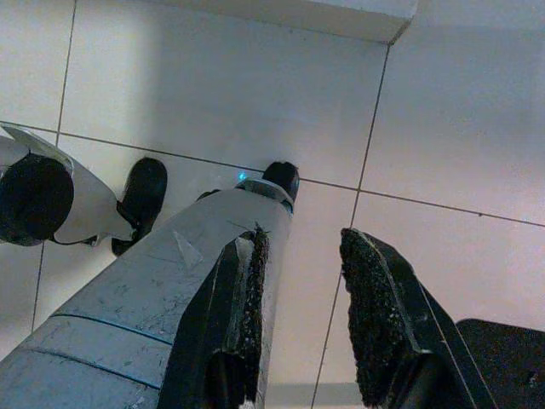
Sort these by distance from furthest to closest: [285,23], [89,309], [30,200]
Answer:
1. [285,23]
2. [30,200]
3. [89,309]

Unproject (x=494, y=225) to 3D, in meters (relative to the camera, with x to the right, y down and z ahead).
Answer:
(0.401, 0.046, 0.624)

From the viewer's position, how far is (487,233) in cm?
62.4

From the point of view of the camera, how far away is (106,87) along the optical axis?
62.1cm

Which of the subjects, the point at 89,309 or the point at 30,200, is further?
the point at 30,200

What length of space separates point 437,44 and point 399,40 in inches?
2.57

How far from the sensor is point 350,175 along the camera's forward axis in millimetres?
617

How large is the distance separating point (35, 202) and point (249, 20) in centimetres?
46.3

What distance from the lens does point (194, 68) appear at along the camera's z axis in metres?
0.616

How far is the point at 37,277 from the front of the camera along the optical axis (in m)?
0.655

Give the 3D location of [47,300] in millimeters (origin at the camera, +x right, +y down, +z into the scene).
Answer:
(-431, 192, 658)

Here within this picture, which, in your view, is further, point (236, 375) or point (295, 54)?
point (295, 54)

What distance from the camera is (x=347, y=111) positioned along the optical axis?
614 millimetres

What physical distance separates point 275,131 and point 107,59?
0.329 metres

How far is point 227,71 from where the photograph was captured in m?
0.614

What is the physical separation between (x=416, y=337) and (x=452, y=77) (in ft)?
2.116

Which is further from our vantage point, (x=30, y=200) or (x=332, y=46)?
(x=332, y=46)

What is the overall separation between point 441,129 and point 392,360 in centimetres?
62.1

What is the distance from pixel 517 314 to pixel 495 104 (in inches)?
14.91

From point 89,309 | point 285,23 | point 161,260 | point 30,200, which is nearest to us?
point 89,309

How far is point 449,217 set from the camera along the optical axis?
0.622m

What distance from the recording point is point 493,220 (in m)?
0.623

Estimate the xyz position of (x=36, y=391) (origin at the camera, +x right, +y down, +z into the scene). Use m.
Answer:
(-0.060, 0.049, 0.088)
